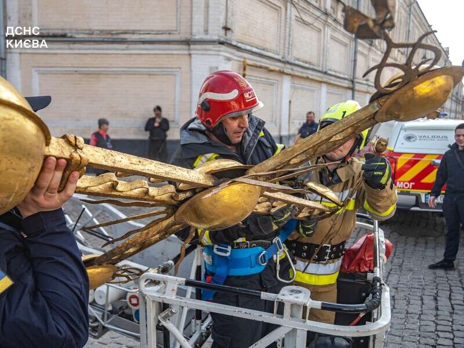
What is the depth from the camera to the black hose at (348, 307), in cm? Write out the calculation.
Edges: (321, 309), (380, 278)
True size across the view ≈ 29.8 cm
Size in the image = √((380 − 321)² + (309 − 278)²) = 67 px
Focal length ≈ 440 px
Distance from the camera = focal length × true size ÷ size in the image = 440 × 29.8 ÷ 67 = 195.7 cm
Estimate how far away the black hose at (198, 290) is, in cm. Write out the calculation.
Edges: (198, 265), (198, 320)
True size across the view ≈ 35.6 cm
Size in the image = 320 − 265 = 55 px
Distance from the camera = focal length × true size ÷ size in the image = 440 × 35.6 ÷ 55 = 284.8 cm
